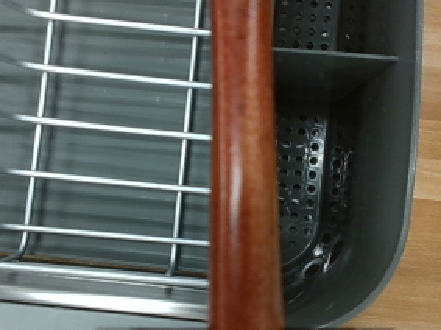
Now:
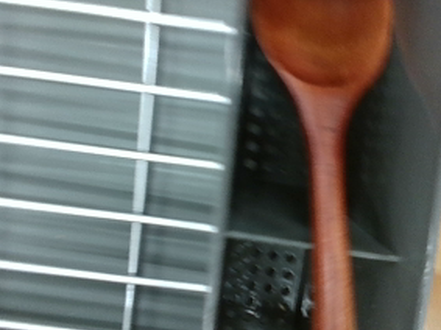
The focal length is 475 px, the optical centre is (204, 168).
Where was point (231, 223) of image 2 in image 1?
[274, 54]
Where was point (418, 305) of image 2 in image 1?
[417, 76]
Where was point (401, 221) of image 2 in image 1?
[399, 40]
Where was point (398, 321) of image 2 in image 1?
[404, 104]
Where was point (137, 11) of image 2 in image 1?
out of view
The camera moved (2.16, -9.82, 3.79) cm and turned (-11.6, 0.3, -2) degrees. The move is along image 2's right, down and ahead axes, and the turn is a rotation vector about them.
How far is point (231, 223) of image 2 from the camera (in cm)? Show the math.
Same point in image 1: (274, 54)
Lens distortion: small
Corrected for the turn = (274, 54) rotated by (11.6, -0.3, 2) degrees = (282, -52)
Parallax in y = -52 - 223 = -275 px
Pixels from centre = -52 - 168 = -220 px
Depth = (focal length × move down - pixels from centre × move ahead) / parallax = (475 × (-9.82) - (-220) × 3.79) / (-275) = (-4664.5 - (-833.8)) / (-275) = -3830.7 / (-275) = 13.9 cm
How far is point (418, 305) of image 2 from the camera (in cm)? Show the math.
Same point in image 1: (417, 76)
Lens distortion: small
Corrected for the turn = (417, 76) rotated by (11.6, -0.3, 2) degrees = (432, -21)
Parallax in y = -21 - 305 = -326 px
Pixels from centre = -21 - 168 = -189 px
Depth = (focal length × move down - pixels from centre × move ahead) / parallax = (475 × (-9.82) - (-189) × 3.79) / (-326) = (-4664.5 - (-716.31)) / (-326) = -3948.19 / (-326) = 12.1 cm
